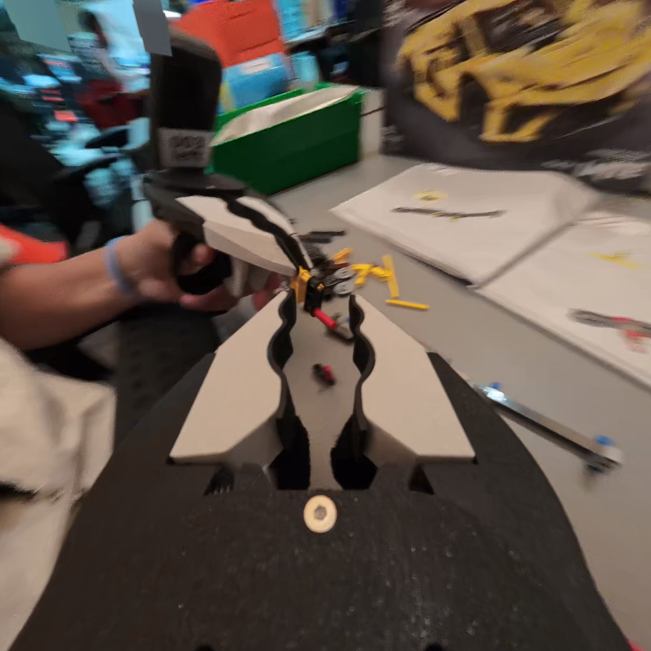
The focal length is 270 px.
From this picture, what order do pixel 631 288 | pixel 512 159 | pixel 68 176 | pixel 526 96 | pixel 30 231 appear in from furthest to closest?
pixel 30 231, pixel 68 176, pixel 512 159, pixel 526 96, pixel 631 288

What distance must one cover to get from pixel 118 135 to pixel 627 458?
5.929 feet

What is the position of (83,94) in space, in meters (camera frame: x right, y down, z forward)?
(-1.943, -1.856, 2.190)

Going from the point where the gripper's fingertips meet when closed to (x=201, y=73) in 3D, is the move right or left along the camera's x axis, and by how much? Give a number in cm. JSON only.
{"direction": "left", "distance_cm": 8.3}

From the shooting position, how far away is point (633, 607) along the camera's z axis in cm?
13.1

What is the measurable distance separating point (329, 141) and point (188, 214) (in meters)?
0.418

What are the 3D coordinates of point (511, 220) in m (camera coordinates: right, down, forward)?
(0.209, -0.118, 0.307)

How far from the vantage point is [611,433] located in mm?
177

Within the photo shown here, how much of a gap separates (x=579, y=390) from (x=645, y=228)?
21.8 centimetres

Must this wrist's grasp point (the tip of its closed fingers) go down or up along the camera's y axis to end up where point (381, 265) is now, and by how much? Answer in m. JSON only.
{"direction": "up", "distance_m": 0.056}

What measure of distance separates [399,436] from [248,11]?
151.3 cm

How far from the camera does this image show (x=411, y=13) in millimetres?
374

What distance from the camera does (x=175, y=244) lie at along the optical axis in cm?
18.8

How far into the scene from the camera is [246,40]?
102.8 centimetres

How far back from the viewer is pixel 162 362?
0.259 m

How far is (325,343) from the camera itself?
0.266 metres

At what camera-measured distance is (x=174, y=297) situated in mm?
275

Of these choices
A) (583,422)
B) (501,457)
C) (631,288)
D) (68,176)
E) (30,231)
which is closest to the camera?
(501,457)

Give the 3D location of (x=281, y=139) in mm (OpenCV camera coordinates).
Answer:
(-71, -303, 444)

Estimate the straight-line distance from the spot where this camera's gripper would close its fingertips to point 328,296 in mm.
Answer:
151

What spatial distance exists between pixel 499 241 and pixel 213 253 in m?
0.288

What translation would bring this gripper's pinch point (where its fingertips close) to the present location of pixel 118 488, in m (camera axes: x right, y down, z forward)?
(-0.042, 0.049, -0.095)

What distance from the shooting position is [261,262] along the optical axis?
16.0 centimetres

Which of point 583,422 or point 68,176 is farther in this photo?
point 68,176

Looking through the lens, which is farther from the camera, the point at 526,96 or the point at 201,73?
the point at 526,96

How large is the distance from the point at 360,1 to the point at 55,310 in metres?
1.741

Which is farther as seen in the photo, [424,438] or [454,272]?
[454,272]
